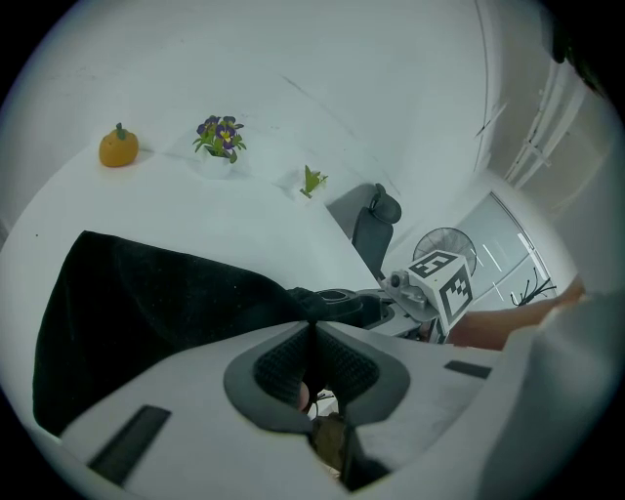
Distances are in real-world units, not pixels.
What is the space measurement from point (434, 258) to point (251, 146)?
20.31 inches

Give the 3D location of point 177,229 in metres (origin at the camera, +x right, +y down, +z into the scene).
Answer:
(-0.225, -0.034, 0.196)

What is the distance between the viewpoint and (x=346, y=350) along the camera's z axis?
7.3cm

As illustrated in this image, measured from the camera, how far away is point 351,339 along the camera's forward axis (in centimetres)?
7.6

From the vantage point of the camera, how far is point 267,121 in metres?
0.33

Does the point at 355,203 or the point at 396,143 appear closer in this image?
the point at 396,143

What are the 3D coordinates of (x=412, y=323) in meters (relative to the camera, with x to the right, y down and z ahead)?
(0.102, 0.075, 0.121)

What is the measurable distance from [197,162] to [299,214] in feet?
1.16

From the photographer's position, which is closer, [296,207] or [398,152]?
[296,207]

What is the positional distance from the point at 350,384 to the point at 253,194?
447 mm

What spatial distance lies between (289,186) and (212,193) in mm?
313

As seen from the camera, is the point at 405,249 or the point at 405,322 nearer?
the point at 405,322

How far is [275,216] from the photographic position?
394 mm

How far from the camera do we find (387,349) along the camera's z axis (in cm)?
6.1

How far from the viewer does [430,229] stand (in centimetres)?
186.1

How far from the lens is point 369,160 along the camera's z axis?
1.942 ft

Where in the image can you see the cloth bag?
[147, 303]

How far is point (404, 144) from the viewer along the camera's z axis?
571 mm
